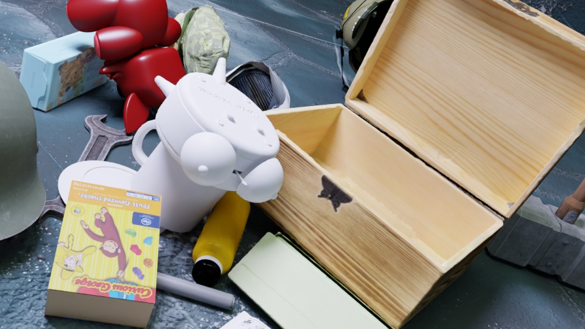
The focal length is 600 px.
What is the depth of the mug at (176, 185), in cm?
67.2
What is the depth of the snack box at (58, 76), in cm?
87.1
